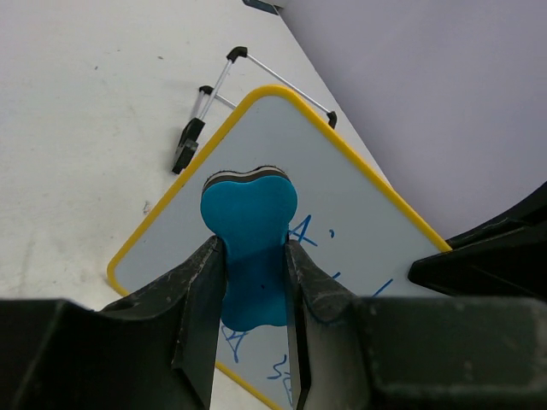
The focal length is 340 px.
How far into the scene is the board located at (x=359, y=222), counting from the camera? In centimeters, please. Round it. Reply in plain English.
The distance between the lens and the board located at (x=359, y=222) is 21 centimetres.
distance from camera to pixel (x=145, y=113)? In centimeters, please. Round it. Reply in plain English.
As far as I can tell, pixel (x=145, y=113) is 38 centimetres from the camera.
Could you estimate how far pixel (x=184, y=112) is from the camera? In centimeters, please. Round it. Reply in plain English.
Pixel (x=184, y=112) sits 42 centimetres from the camera.
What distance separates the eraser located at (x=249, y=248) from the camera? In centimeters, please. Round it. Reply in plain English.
In this image, the depth of the eraser located at (x=249, y=248) is roughly 14 centimetres.
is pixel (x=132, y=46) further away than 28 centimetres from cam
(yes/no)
yes
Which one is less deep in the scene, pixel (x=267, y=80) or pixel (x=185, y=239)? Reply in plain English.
Comparing pixel (x=267, y=80) and pixel (x=185, y=239), the smaller distance from the camera belongs to pixel (x=185, y=239).
